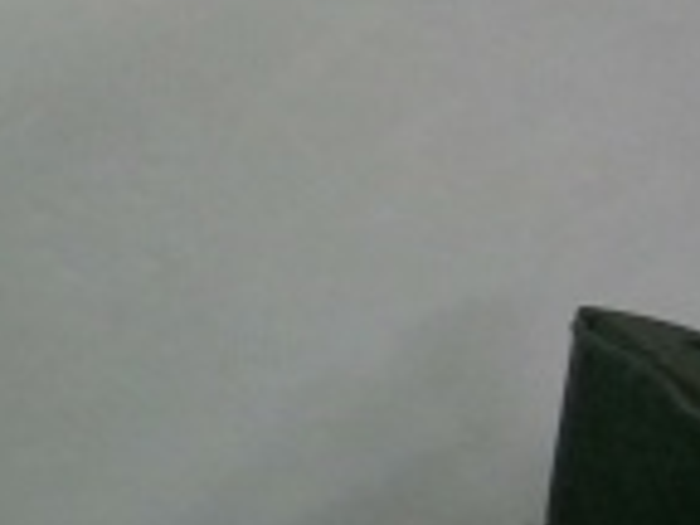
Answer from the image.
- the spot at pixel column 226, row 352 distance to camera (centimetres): 12.0
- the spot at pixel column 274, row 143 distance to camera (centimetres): 13.6
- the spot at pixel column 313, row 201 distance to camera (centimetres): 13.3
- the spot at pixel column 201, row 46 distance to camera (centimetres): 14.1
